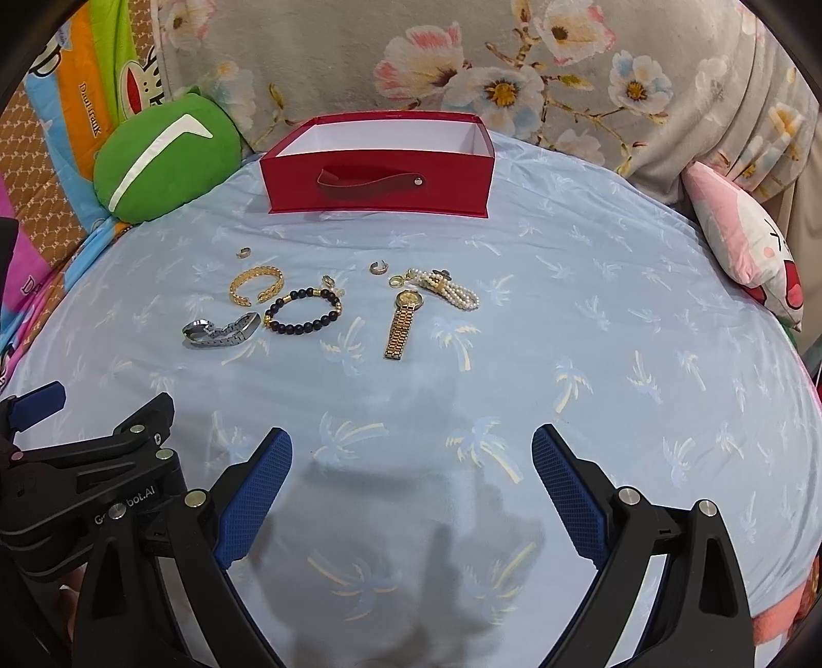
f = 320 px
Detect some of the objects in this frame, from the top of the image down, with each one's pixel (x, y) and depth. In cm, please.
red box: [424, 162]; 35.5 cm
gold ring: [380, 268]; 31.6 cm
gold bracelet: [267, 294]; 28.5 cm
gold wristwatch: [408, 301]; 27.9 cm
black bead bracelet: [269, 321]; 25.9 cm

